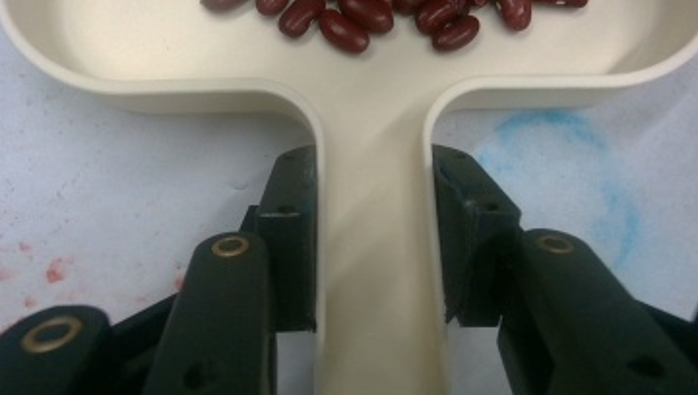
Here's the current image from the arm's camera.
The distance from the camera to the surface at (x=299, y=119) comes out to 101 millimetres.
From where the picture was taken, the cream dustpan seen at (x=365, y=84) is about 108 millimetres away.
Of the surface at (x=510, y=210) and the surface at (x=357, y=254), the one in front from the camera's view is the surface at (x=510, y=210).
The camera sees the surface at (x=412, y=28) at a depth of 112 millimetres.
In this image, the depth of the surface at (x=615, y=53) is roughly 112 millimetres.
